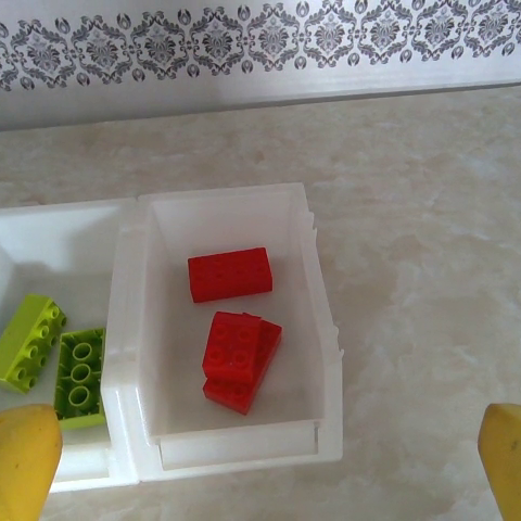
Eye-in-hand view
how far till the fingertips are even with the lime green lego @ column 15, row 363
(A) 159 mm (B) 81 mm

A

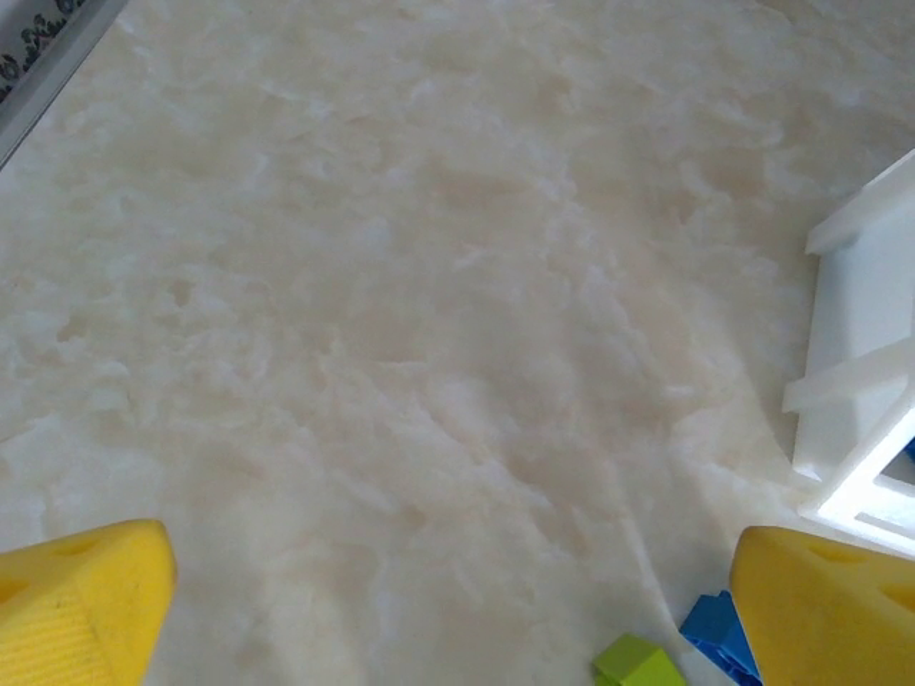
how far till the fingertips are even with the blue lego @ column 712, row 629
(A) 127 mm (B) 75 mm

B

